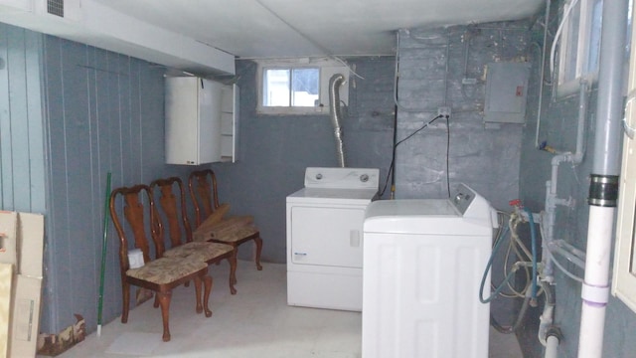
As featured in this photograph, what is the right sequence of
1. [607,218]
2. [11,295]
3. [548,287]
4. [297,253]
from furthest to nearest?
1. [297,253]
2. [11,295]
3. [548,287]
4. [607,218]

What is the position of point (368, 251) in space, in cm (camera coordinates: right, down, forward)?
(25, 36, 225)

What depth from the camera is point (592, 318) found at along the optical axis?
4.21ft

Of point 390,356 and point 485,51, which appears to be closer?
point 390,356

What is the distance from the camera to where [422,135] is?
3.06 m

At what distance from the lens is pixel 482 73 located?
115 inches

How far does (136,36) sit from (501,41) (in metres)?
2.35

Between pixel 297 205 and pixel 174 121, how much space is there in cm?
135

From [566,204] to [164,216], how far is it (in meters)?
3.15

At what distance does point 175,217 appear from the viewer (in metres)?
3.79

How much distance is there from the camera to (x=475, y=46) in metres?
2.94

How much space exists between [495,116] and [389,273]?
1.32m

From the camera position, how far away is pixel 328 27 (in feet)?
10.3

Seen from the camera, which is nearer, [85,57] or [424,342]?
[424,342]

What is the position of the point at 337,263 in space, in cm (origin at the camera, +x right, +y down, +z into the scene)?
(15, 63, 338)

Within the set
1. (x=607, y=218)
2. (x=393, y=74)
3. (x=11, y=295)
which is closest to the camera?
(x=607, y=218)

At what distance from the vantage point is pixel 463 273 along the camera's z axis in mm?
2201

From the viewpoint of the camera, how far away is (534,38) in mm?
2688

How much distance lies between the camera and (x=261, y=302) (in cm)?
361

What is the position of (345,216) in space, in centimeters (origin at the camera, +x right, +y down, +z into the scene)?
(20, 28, 333)

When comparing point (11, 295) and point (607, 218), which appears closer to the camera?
point (607, 218)

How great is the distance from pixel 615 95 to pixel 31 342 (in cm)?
302

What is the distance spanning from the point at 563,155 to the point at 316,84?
3004 mm
